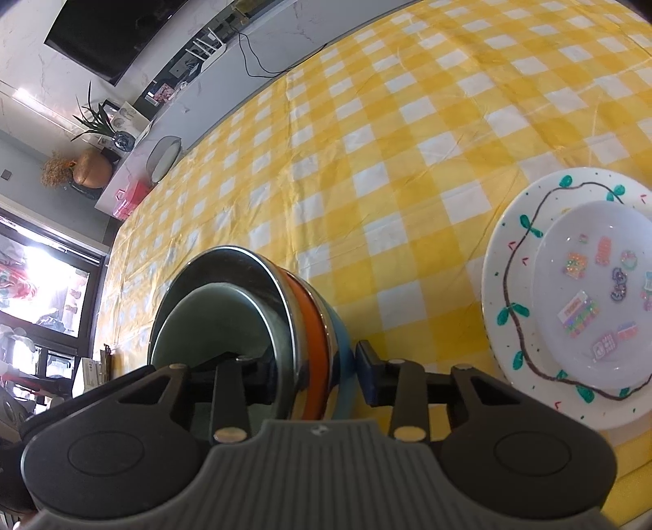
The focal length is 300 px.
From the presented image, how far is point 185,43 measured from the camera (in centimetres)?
128.8

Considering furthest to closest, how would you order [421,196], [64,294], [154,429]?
[64,294], [421,196], [154,429]

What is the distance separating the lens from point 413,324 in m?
0.185

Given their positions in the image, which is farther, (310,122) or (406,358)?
(310,122)

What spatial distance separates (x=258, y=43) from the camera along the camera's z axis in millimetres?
1206

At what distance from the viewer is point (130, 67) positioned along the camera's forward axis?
131.6cm

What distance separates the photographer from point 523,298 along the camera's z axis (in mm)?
135

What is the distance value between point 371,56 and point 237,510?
0.424 m

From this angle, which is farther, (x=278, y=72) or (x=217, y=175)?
(x=278, y=72)

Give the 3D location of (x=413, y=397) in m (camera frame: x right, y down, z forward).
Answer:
(0.024, 0.032, 0.072)

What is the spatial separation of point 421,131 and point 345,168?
0.253 feet

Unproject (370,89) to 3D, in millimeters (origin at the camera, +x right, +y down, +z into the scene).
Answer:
(54, -202, 287)

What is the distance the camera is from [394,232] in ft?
0.706

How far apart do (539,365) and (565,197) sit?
0.098 meters

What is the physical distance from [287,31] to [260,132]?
1.281m

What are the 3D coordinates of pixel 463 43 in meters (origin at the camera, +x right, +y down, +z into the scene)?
(0.156, -0.252, 0.234)

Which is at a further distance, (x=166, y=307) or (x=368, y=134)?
(x=368, y=134)

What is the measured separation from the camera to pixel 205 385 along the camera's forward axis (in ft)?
0.287

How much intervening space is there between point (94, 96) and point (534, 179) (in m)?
2.386

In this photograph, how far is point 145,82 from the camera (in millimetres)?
1458

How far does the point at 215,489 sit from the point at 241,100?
1844 millimetres

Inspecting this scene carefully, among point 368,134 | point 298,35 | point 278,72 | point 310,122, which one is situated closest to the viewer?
point 368,134

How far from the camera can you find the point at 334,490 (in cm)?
4.1
